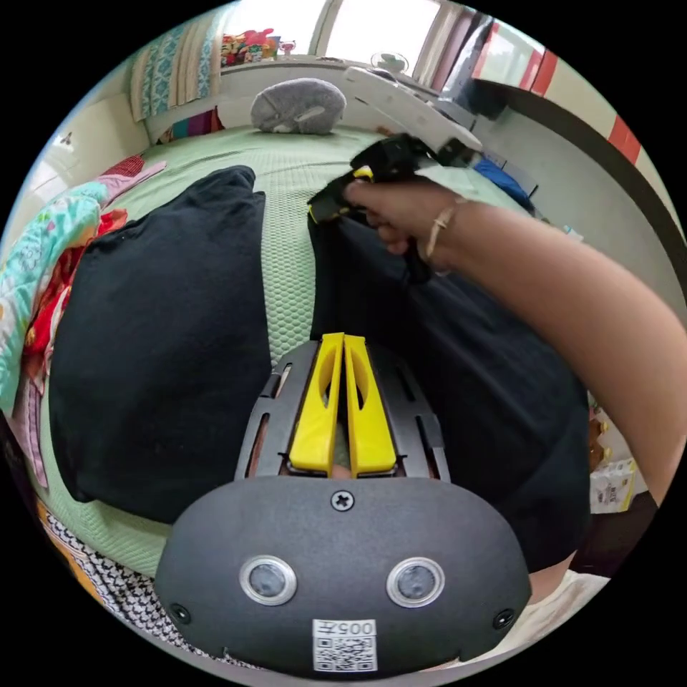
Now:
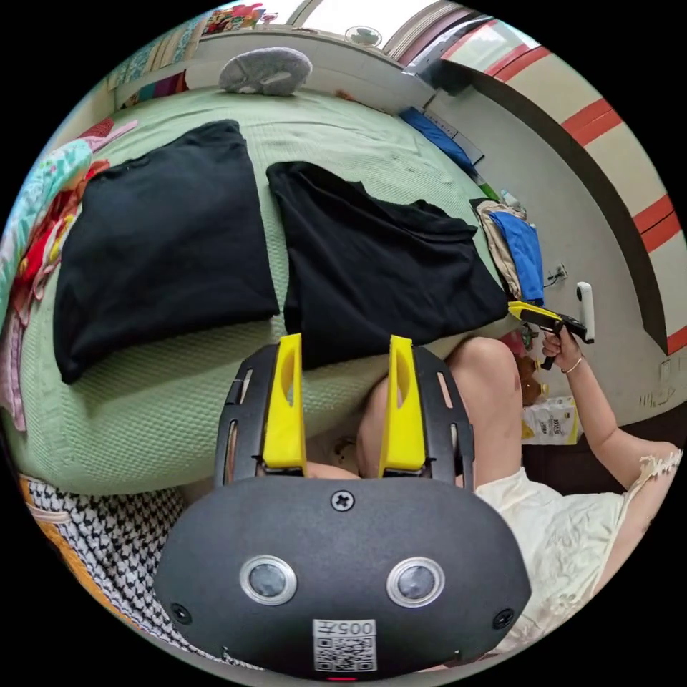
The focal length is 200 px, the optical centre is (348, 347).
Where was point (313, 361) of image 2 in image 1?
hidden
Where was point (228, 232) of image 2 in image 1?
[210, 392]
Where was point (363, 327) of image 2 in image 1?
hidden
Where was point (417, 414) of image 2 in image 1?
moved
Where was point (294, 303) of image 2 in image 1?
hidden
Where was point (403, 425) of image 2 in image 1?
moved
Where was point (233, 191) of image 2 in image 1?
[221, 301]
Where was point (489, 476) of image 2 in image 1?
out of view
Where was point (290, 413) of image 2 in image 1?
moved
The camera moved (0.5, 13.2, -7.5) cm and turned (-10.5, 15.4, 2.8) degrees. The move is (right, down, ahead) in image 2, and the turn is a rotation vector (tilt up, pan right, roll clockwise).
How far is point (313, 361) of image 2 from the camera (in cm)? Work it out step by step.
In image 1: hidden, so can't triangulate
Depth by eye ≈ 21.6 cm
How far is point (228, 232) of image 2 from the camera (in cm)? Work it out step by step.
In image 1: (210, 392)
Lens distortion: too large to triangulate
Depth by eye ≈ 16.4 cm
